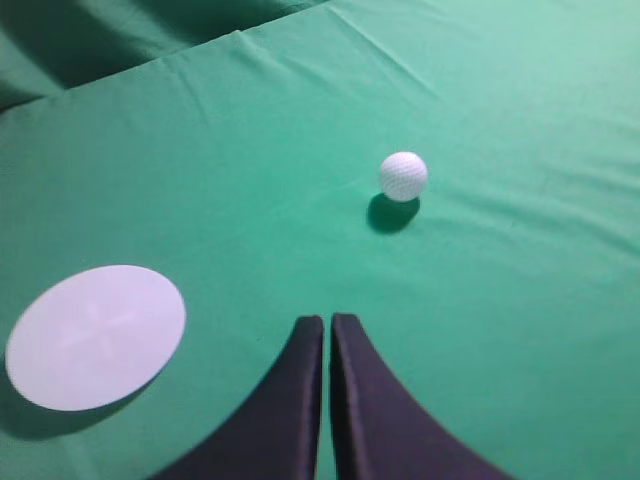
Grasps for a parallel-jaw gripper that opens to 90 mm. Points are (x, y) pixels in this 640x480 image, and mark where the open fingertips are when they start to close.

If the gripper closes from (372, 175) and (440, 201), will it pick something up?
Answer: Yes

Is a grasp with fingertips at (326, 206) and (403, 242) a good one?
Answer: No

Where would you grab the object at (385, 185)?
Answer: [[367, 191], [440, 189]]

